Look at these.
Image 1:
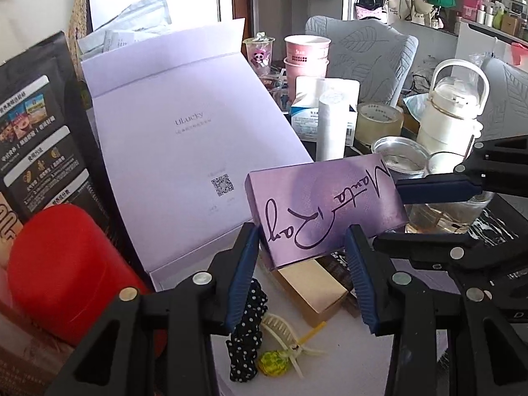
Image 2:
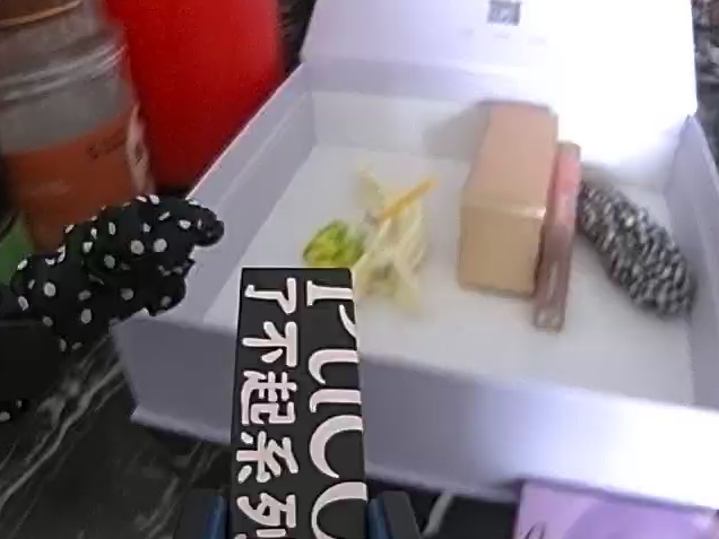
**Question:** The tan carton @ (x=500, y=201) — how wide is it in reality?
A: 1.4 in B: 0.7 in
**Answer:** A

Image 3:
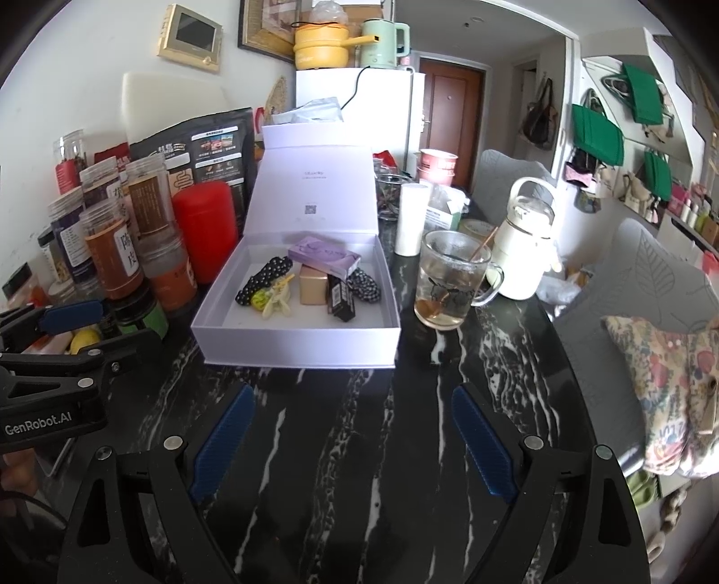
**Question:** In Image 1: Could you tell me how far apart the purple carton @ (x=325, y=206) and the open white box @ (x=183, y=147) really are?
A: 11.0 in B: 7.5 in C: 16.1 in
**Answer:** B

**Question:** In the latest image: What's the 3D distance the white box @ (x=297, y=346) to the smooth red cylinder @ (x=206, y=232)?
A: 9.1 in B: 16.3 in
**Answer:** A

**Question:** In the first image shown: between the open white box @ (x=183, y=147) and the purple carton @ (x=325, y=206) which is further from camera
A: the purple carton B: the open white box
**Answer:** B

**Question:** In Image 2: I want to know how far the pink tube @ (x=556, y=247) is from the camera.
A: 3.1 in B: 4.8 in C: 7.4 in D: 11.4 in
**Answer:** D

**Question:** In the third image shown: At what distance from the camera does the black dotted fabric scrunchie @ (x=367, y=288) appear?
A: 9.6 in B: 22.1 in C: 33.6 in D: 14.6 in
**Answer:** D

